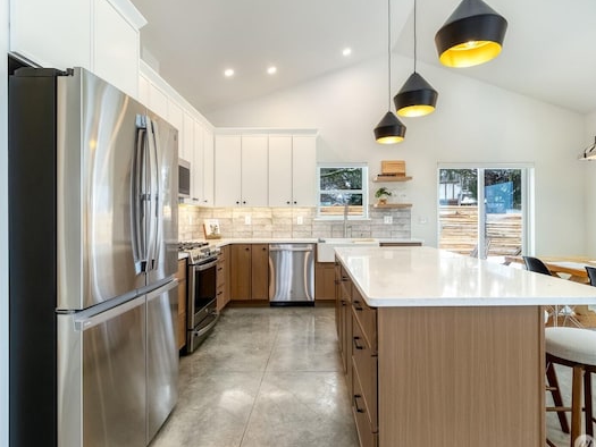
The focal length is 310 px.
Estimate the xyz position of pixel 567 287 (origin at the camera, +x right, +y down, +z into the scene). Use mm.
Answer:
(1123, 267, 1220)

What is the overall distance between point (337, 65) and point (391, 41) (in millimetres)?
844

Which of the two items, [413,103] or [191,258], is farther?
[191,258]

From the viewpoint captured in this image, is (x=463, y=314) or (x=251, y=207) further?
(x=251, y=207)

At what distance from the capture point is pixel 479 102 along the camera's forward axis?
15.7ft

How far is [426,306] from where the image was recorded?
111cm

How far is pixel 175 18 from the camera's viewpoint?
2.94 meters

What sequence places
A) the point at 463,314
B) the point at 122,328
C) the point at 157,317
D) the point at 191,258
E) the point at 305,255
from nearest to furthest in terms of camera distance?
the point at 463,314 → the point at 122,328 → the point at 157,317 → the point at 191,258 → the point at 305,255

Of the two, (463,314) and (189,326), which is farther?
(189,326)

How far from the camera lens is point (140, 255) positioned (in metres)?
1.54

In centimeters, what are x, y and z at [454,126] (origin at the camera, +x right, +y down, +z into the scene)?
(255, -157, 482)

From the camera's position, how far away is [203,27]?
10.3 feet

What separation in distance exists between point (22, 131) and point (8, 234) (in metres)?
0.40

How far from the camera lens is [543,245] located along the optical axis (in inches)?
187

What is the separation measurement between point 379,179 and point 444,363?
12.5 feet

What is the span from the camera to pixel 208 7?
2.92 metres

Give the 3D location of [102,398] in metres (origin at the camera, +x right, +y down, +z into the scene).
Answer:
(-0.80, 0.72, 1.33)

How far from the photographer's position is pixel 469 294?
1.12 meters

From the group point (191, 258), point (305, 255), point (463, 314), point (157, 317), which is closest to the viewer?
point (463, 314)

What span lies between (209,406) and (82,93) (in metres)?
1.90

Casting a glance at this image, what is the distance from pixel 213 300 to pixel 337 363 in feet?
5.03

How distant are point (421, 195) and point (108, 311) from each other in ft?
15.0

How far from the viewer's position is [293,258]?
14.2 feet
